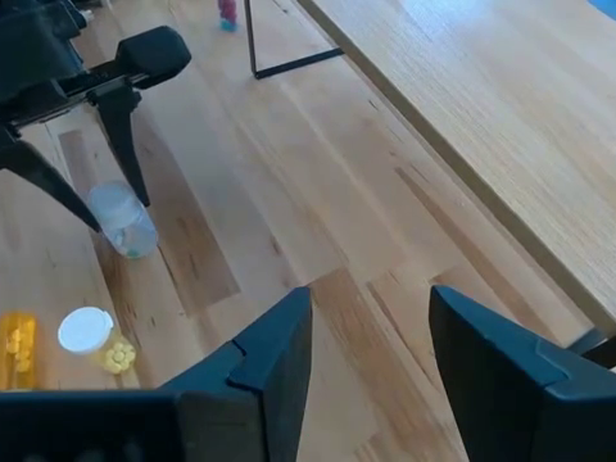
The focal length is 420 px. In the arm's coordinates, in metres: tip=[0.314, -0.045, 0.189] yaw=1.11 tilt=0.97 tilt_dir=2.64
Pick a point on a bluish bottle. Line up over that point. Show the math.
Bluish bottle: pixel (125, 221)
Going straight down, the gripper lands at: (338, 431)
Gap right in the picture ≈ -0.150 m
Gap up in the picture ≈ 0.121 m
Picture right, in the arm's axes = (cos(yaw), sin(yaw)) = (cos(1.11), sin(1.11)) = (0.445, 0.896)
Picture up, in the arm's axes = (-sin(yaw), cos(yaw)) = (-0.896, 0.445)
Move = gap right · picture right + gap up · picture up = -0.150 · (0.445, 0.896) + 0.121 · (-0.896, 0.445) = (-0.175, -0.081) m
Goal = tip + move = (0.314, -0.045) + (-0.175, -0.081) = (0.139, -0.126) m
Length of the move = √((-0.175)² + (-0.081)²) = 0.193 m
Lined up before the move (within 0.02 m)? 0.193 ≥ 0.02, so no
